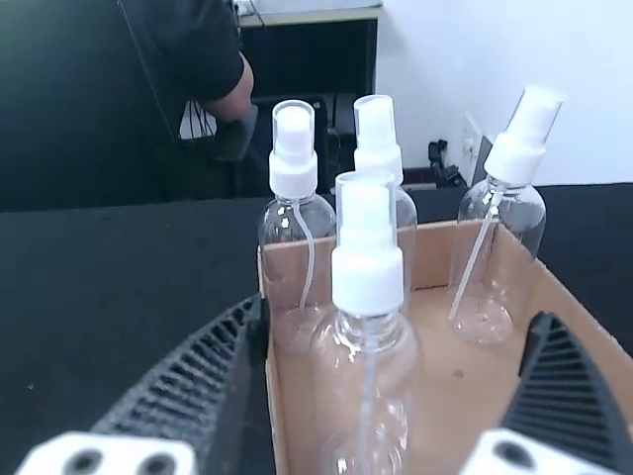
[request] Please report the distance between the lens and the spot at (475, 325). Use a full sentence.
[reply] In this image, the depth of the spot at (475, 325) is roughly 263 mm.
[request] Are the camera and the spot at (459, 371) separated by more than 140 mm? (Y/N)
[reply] Y
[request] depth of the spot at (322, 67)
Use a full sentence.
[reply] The distance between the lens and the spot at (322, 67) is 1460 mm.
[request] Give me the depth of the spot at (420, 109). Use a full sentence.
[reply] The spot at (420, 109) appears at a camera distance of 1585 mm.
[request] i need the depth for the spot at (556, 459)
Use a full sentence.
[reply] The range from the camera to the spot at (556, 459) is 72 mm.
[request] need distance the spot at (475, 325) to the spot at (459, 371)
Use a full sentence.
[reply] In the real scene, the spot at (475, 325) and the spot at (459, 371) are separated by 31 mm, point to point.
